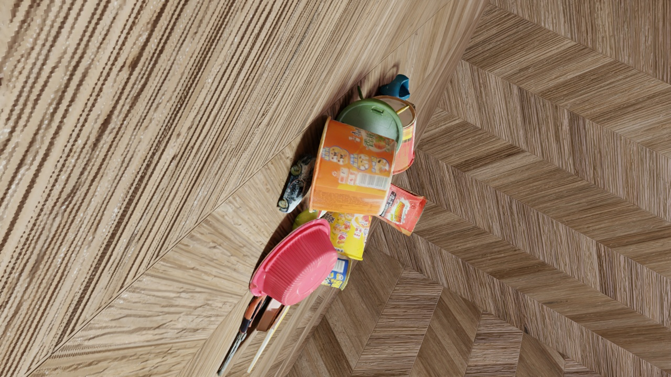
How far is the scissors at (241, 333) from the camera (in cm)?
94.7
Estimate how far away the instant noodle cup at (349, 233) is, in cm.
114.5
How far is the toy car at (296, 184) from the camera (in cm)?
73.6
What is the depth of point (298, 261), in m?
0.848
